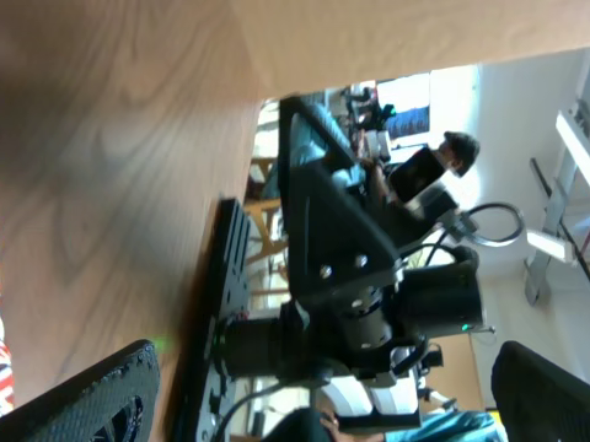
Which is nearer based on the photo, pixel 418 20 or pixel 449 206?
pixel 449 206

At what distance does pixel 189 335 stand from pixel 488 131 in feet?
14.290

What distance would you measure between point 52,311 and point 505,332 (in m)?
5.147

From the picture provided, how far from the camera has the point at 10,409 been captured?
0.210 m

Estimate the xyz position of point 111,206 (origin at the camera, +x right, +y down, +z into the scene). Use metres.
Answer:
(-0.153, -0.012, 0.345)

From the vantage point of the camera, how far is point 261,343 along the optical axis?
411mm

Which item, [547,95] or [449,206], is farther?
[547,95]

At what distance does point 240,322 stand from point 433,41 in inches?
24.12

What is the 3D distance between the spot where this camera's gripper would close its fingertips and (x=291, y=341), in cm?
30.1

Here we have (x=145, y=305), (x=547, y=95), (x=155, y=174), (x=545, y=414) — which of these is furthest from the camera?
(x=547, y=95)

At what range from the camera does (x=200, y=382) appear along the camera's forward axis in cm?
40.4

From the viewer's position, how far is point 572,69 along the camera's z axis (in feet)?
11.591

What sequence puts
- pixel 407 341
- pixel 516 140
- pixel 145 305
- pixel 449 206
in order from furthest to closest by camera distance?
pixel 516 140
pixel 145 305
pixel 407 341
pixel 449 206

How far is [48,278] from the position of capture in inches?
10.89

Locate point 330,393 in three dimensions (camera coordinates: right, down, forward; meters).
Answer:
(0.036, 0.174, 0.399)

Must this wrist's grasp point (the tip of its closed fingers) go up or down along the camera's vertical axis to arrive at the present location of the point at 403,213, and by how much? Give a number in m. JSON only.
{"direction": "up", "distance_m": 0.040}

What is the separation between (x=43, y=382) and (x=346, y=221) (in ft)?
0.709

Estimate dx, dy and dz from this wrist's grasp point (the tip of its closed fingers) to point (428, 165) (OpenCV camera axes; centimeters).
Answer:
(9.2, -7.5, 19.0)

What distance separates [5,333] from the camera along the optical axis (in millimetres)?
243

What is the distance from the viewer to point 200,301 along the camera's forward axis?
1.534 ft

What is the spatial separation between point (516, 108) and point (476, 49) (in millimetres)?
3767

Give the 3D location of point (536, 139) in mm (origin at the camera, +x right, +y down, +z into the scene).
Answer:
(2557, -866, 4027)

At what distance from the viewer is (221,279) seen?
0.474 meters

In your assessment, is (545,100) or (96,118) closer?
(96,118)

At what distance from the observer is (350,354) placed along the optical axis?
1.182 feet

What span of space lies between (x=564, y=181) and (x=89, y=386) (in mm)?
4778

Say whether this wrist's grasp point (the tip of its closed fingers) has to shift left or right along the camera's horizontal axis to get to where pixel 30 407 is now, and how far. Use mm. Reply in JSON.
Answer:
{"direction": "left", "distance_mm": 49}
